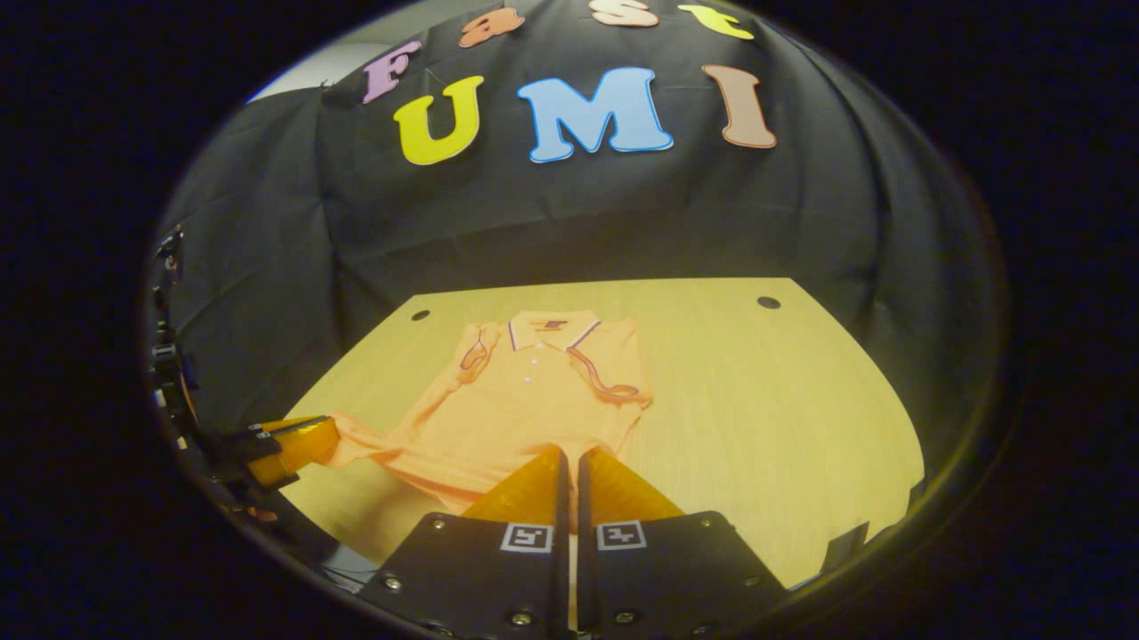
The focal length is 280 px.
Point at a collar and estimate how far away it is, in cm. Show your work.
Location: (559, 330)
Edge pixels: (509, 331), (592, 329)
Size in the image = sqrt((592 - 509)^2 + (331 - 329)^2) = 83 px
Physical size ≈ 15.3 cm
Distance = focal length * physical size / size in the image = 280 * 15.3 / 83 = 51.6 cm
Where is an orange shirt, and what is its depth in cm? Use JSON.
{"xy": [539, 385], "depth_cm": 39.2}
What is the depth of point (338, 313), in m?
0.822
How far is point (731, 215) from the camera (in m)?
0.551
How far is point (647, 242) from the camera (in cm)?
64.0
